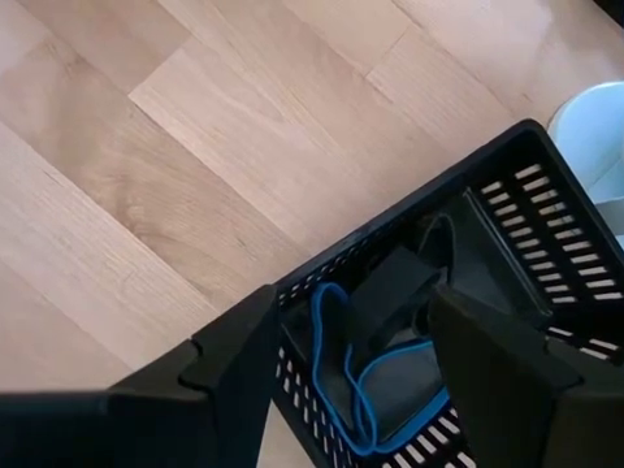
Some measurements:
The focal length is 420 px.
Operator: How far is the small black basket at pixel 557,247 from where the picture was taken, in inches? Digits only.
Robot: 7.9
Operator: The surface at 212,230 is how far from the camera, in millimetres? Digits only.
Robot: 208
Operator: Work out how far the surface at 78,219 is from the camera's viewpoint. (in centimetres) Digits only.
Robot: 19.9
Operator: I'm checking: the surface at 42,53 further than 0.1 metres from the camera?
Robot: yes
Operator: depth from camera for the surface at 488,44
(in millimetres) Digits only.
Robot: 244
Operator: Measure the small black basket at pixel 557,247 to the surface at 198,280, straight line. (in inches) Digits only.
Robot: 6.9
